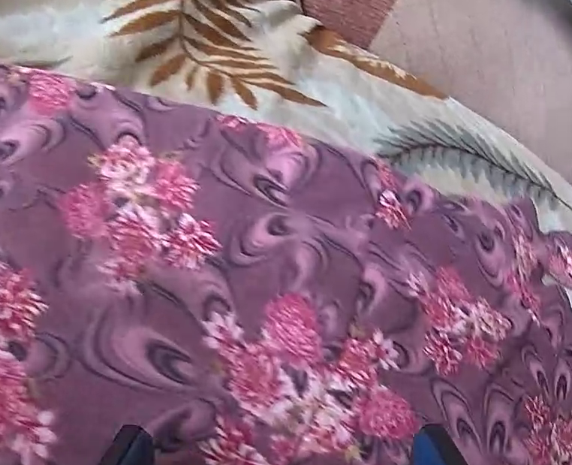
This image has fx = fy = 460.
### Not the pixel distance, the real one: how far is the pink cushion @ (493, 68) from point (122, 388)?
Best guess: 40.7 cm.

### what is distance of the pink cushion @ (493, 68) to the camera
Its depth is about 38.2 cm.

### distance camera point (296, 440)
13.1 cm or so.

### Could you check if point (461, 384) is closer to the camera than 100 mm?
no

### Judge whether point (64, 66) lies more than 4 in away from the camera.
yes

